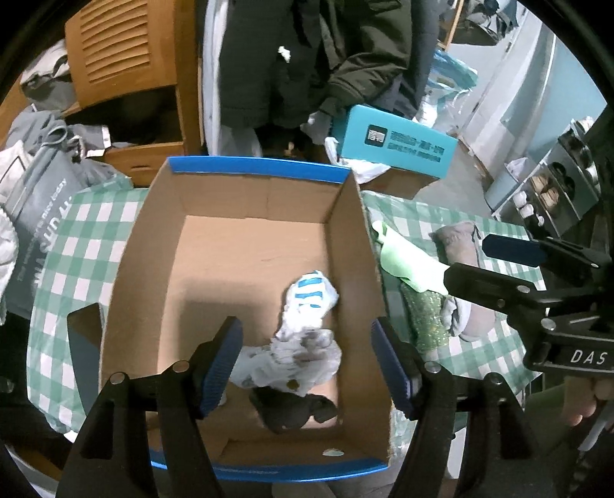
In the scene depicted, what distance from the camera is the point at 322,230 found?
1.125ft

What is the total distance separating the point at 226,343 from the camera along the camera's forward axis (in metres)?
0.09

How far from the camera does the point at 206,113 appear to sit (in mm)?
503

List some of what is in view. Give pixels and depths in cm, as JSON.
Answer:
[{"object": "dark cloth", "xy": [292, 412], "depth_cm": 19.0}, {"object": "green sparkly cloth", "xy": [428, 318], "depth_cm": 28.9}, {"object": "crumpled white cloth", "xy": [296, 360], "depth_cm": 20.0}, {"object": "open cardboard box", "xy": [269, 203], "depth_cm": 30.5}]

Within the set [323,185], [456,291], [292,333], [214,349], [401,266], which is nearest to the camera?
[214,349]

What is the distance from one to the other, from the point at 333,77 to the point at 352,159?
8.50 inches

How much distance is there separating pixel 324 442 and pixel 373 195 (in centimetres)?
36.6

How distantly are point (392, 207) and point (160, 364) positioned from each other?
41.3cm

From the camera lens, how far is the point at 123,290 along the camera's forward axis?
0.17 m

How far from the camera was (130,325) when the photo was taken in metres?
0.17

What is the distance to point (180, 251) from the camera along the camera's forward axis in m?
0.29

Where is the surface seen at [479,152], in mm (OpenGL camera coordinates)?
(1383, 843, -1350)

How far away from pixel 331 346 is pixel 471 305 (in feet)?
0.78

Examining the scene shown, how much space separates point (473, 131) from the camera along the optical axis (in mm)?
1326

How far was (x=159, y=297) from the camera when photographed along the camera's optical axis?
0.24 m

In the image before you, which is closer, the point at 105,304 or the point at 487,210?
the point at 105,304

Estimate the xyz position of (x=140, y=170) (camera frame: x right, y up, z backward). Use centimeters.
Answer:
(-58.5, 31.2, -64.1)

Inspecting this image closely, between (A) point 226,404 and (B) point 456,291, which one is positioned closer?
(B) point 456,291
